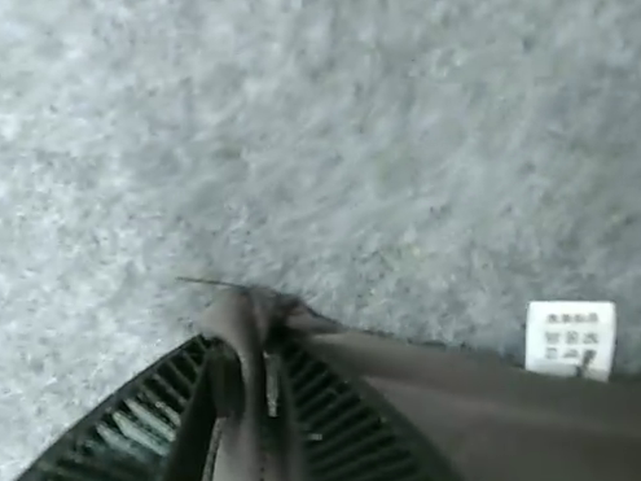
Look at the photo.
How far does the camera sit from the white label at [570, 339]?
About 11.5 centimeters.
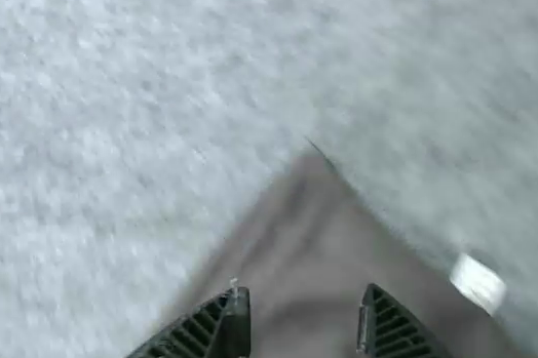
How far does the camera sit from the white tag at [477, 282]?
About 16.9 centimeters.
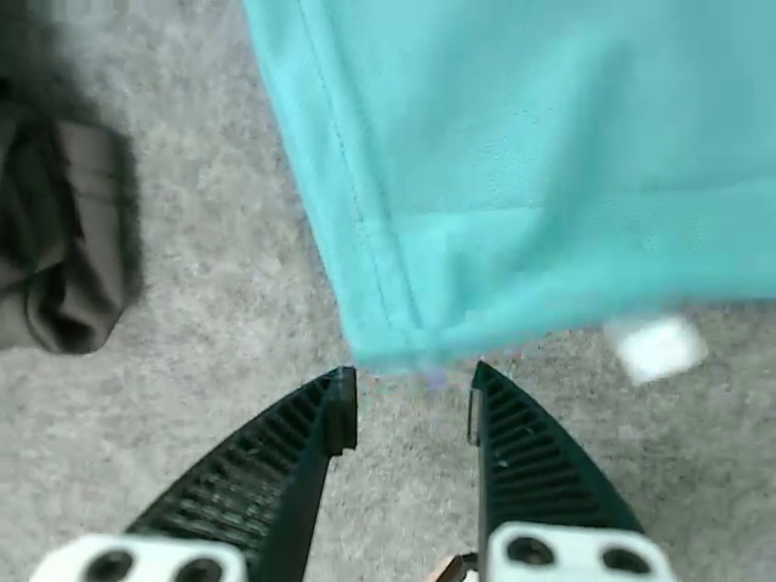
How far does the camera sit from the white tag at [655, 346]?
About 16.4 centimeters.
